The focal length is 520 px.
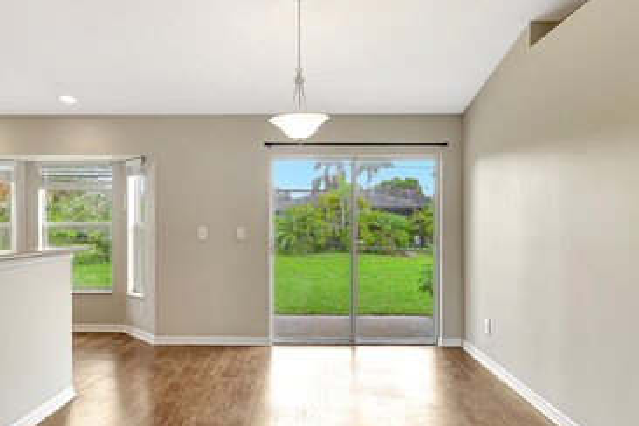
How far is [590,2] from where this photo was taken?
2997 mm

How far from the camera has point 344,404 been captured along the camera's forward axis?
11.9 feet

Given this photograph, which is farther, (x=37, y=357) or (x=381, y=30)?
(x=381, y=30)

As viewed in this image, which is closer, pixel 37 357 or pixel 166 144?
pixel 37 357

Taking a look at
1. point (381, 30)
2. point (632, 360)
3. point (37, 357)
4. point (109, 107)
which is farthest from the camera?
point (109, 107)

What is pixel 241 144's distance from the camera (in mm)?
5451

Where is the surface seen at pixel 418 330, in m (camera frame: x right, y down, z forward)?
(1.05, 1.26, 5.56)

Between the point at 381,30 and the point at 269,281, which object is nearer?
the point at 381,30

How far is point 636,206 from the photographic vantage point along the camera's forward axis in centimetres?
259

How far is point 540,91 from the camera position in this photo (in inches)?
143

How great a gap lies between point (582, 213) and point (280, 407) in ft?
7.50

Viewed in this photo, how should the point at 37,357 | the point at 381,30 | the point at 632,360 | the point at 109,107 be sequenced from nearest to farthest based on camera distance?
the point at 632,360 → the point at 37,357 → the point at 381,30 → the point at 109,107

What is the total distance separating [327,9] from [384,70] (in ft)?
3.49

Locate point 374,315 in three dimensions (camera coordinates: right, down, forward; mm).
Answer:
(583, 1102, 5583)

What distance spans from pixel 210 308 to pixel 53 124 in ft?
8.40

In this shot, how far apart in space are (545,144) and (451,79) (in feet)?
4.54

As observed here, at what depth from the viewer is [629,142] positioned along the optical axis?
2644 mm

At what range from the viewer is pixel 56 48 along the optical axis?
4.11m

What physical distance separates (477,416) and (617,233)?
58.9 inches

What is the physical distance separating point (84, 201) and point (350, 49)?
3786 mm

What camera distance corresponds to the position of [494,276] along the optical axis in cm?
449

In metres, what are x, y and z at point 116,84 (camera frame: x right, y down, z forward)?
(-1.87, -1.17, 4.77)

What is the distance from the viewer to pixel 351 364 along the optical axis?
4718mm
